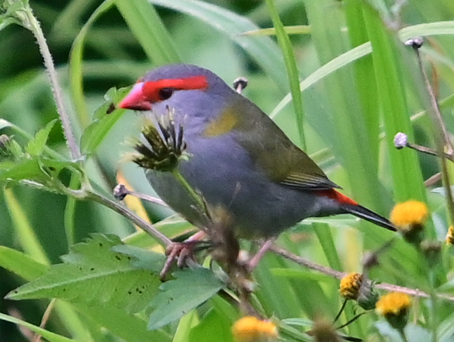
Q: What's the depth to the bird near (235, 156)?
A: About 406 millimetres.
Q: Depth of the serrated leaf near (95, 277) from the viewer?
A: About 324 millimetres.
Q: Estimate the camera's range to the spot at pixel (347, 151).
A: About 420 millimetres.
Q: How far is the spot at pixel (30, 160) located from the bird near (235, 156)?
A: About 119 millimetres.
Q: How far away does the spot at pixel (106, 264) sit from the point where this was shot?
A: About 326 millimetres.
